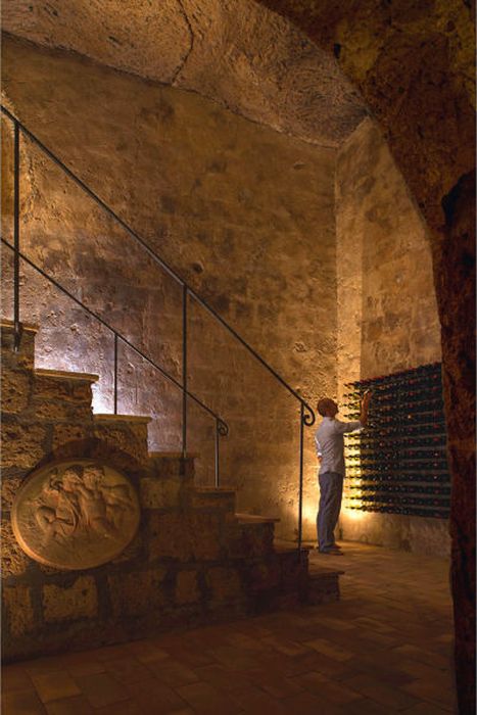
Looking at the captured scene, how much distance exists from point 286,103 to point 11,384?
538 cm

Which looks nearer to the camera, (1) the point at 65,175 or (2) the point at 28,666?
(2) the point at 28,666

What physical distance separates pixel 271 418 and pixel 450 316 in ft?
16.0

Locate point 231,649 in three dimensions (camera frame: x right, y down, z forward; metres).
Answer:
(-0.04, 1.43, 2.71)

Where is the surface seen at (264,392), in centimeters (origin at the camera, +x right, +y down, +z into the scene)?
(29, 41, 636)

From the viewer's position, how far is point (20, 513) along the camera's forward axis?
2.67m

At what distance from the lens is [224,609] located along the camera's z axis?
322 cm

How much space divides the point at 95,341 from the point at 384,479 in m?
3.36

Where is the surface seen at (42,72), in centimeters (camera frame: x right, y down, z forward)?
(-197, -287, 556)

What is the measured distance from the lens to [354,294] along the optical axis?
22.6ft

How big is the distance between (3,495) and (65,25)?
4846 mm

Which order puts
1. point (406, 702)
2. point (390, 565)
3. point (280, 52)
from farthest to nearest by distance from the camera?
point (280, 52) > point (390, 565) > point (406, 702)

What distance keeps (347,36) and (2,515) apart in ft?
8.14

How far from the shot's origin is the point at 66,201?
18.0 feet

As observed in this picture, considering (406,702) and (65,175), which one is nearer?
(406,702)

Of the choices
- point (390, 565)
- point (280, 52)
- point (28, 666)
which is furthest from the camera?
point (280, 52)

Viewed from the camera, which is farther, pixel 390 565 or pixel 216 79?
pixel 216 79

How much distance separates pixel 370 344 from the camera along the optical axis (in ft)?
21.6

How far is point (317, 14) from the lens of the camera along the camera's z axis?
173 centimetres

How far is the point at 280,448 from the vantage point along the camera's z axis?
638 centimetres

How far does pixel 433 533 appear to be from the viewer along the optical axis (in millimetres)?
5410

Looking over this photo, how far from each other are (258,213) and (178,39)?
204 cm

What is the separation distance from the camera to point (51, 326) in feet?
17.0
